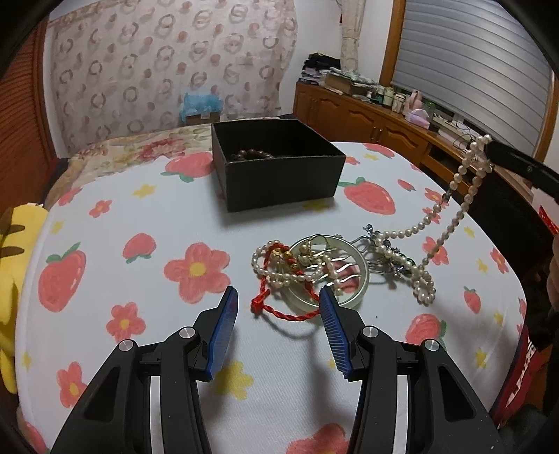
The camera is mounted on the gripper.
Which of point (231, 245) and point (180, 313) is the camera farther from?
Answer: point (231, 245)
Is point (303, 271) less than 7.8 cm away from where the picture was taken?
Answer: no
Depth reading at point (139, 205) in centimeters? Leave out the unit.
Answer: 20.7
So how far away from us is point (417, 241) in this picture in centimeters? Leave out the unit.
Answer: 21.8
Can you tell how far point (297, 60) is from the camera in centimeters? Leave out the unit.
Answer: 163.2
